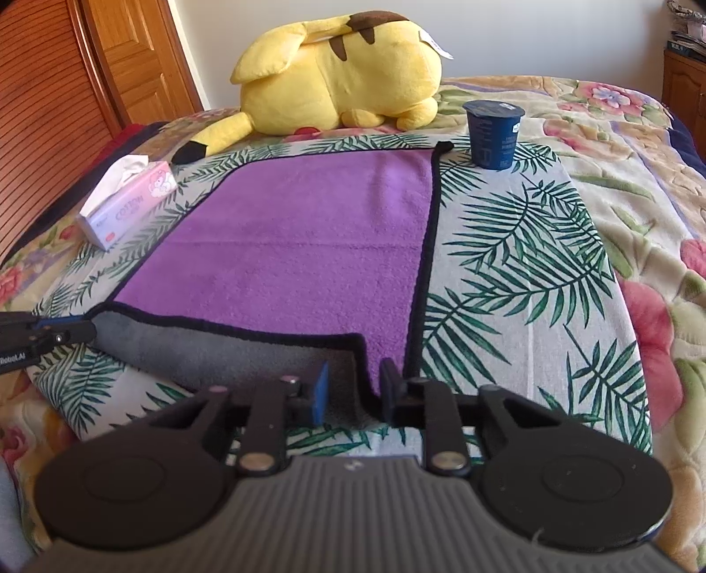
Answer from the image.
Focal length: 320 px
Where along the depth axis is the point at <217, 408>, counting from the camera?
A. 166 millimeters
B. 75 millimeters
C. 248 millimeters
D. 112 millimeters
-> B. 75 millimeters
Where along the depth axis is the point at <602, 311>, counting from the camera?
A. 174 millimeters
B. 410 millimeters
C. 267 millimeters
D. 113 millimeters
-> A. 174 millimeters
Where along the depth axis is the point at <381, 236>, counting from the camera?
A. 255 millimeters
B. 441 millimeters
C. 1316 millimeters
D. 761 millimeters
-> A. 255 millimeters
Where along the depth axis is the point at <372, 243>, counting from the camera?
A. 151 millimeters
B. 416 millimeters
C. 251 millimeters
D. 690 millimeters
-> C. 251 millimeters
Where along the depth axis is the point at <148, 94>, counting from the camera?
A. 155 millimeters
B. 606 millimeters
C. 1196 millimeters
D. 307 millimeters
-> C. 1196 millimeters
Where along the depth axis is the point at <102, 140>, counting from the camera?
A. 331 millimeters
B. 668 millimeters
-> B. 668 millimeters
